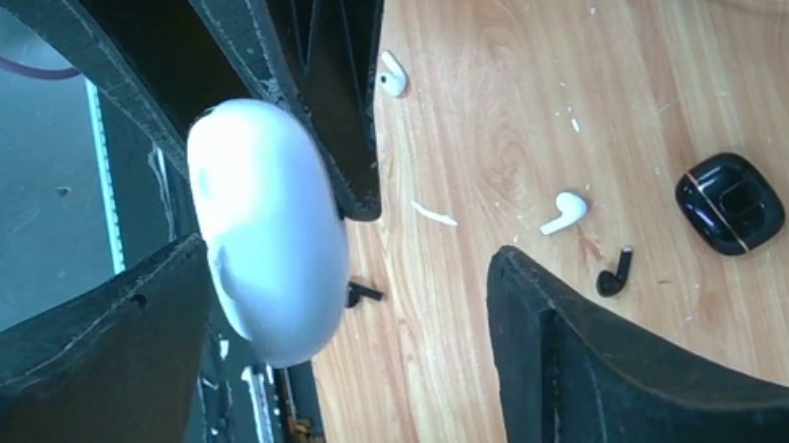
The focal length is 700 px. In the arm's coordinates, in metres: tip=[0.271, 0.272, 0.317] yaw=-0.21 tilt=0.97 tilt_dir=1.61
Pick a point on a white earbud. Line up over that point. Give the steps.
White earbud: pixel (569, 202)
Spot straight below the gripper: (346, 254)
Gap right in the image ≈ 0.019 m
Gap up in the image ≈ 0.012 m
Image right, in the arm's axes = (cos(yaw), sin(yaw)) = (cos(-0.21), sin(-0.21)) = (0.978, -0.208)
Image up, in the arm's axes = (-sin(yaw), cos(yaw)) = (0.208, 0.978)
Move = gap right × image right + gap up × image up = 0.019 × (0.978, -0.208) + 0.012 × (0.208, 0.978) = (0.021, 0.008) m
Goal = tip + move = (0.271, 0.272) + (0.021, 0.008) = (0.292, 0.280) m
Length of the move = √(0.021² + 0.008²) = 0.022 m
Lined up to begin with (within 0.02 m)? 0.022 ≥ 0.02, so no
